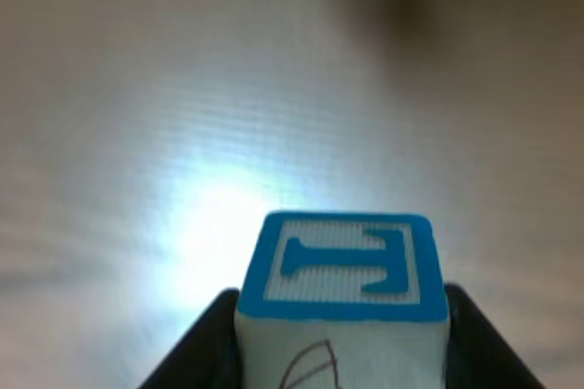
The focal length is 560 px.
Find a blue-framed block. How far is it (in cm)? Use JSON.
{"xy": [427, 311], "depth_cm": 7.7}
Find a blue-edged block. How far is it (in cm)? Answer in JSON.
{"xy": [344, 306], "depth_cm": 7.7}
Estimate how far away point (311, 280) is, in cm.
8.2
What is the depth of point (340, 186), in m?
0.177
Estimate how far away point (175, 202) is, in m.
0.182
